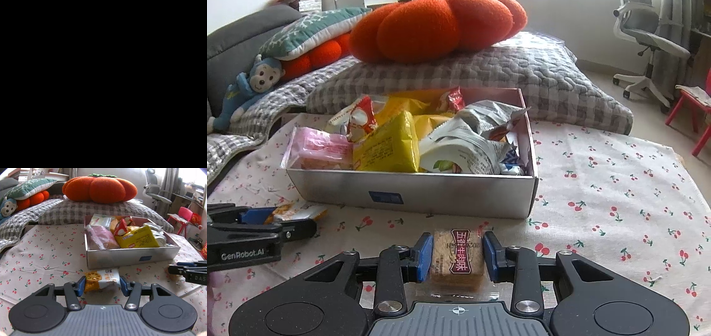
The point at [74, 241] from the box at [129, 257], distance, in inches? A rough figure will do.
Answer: Roughly 6 in in a straight line.
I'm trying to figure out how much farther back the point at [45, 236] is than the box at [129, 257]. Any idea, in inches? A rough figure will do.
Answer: 4 in, approximately.
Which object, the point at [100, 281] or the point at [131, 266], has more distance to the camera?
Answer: It's the point at [131, 266].
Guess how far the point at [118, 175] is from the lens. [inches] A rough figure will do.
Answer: 59 in, roughly.
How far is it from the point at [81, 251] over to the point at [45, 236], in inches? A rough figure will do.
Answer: approx 6 in
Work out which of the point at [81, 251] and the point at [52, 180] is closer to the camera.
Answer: The point at [81, 251].
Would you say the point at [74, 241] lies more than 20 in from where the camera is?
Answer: No
